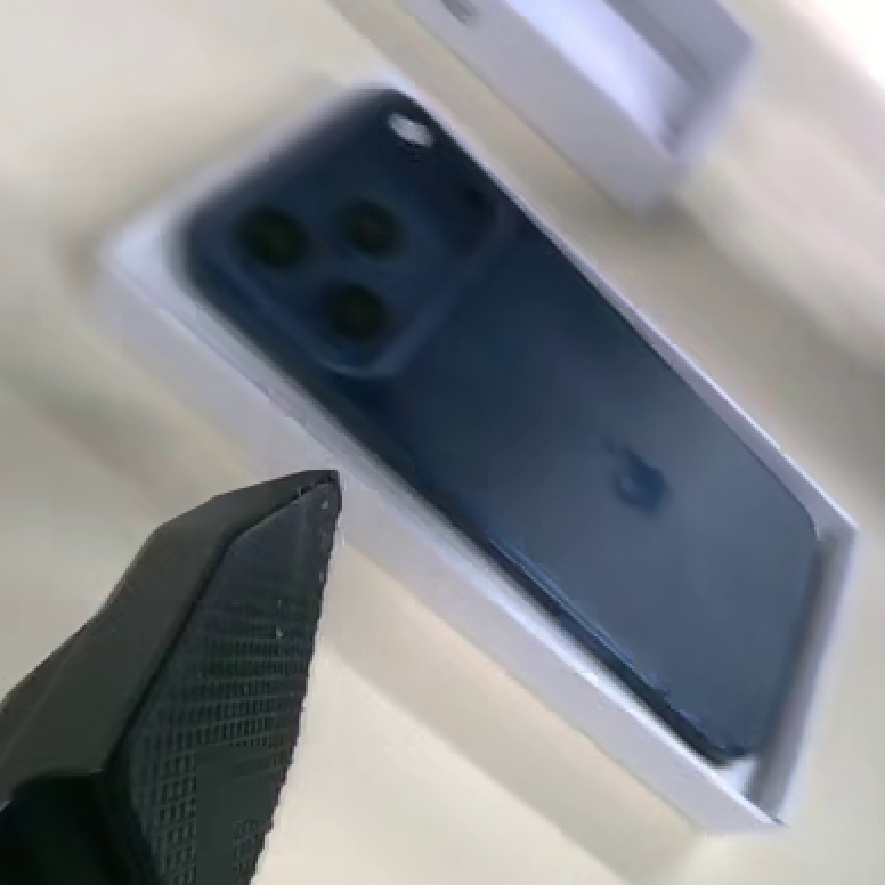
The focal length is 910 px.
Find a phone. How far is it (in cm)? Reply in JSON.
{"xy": [370, 258], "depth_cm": 17.5}
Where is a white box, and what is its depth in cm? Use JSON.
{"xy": [153, 309], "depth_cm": 15.3}
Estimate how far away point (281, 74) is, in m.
0.215
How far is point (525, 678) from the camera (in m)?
0.181
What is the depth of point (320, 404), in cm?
15.8
